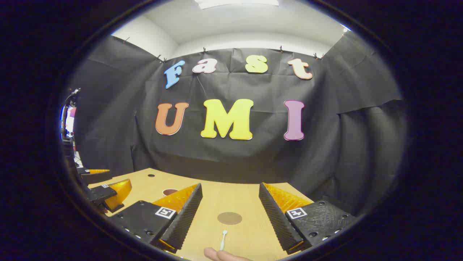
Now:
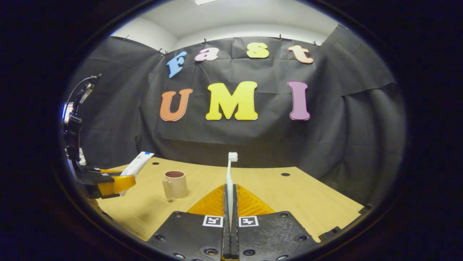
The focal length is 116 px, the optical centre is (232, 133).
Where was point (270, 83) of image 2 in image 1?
[266, 101]
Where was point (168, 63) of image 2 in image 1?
[165, 72]
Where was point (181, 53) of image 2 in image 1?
[179, 63]
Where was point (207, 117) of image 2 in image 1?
[202, 134]
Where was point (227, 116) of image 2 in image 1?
[222, 134]
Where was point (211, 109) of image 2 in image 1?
[206, 126]
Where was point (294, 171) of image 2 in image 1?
[284, 186]
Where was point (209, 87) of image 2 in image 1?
[205, 103]
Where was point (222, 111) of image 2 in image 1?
[217, 129]
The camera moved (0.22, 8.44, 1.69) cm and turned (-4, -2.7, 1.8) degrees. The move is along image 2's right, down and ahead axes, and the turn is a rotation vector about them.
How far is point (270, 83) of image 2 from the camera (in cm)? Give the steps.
Match in image 1: (266, 101)
Lens distortion: too large to triangulate
Depth by eye: about 73.1 cm
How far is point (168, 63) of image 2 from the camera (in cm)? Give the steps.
Match in image 1: (165, 72)
Lens distortion: too large to triangulate
Depth by eye: about 93.5 cm
